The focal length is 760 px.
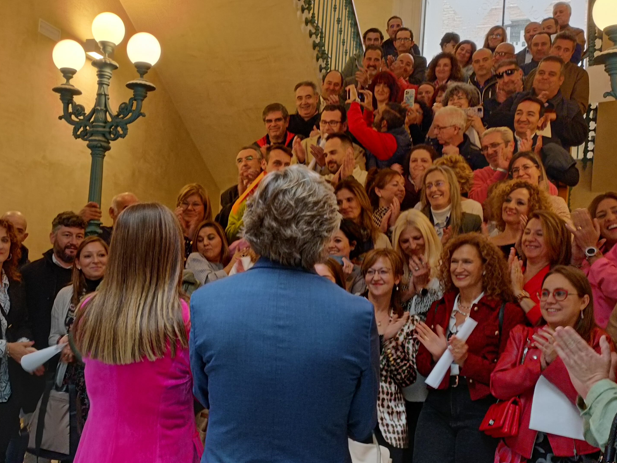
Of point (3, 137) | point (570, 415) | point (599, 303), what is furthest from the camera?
point (3, 137)

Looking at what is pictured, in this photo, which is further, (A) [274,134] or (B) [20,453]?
(A) [274,134]

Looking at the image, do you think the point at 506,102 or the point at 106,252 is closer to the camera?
the point at 106,252

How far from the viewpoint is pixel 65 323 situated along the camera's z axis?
3.93 meters

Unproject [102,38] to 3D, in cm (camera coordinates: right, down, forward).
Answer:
(-148, -139, 541)

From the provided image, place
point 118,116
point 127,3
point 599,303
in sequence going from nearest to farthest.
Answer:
point 599,303, point 118,116, point 127,3

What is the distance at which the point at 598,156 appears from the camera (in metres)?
7.25

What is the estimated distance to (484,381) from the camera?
323cm

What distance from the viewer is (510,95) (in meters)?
7.04

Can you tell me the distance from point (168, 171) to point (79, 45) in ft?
11.4

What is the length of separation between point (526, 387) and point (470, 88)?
15.0 feet

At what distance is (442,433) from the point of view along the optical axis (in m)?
3.35

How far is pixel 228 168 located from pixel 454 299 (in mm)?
6538

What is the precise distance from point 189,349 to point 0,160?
5.17 m

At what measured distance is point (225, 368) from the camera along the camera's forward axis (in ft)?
6.17

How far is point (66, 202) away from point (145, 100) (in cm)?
187

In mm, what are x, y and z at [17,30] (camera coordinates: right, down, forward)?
(-2642, -1827, 6783)

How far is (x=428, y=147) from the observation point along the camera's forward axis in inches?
231

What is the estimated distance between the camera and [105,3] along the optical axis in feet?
26.5

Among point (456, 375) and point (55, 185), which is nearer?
point (456, 375)

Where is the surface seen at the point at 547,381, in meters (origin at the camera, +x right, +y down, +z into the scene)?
(0.91, 0.58, 3.02)

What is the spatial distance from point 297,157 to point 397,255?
2.50 metres

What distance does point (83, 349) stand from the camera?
2313 millimetres
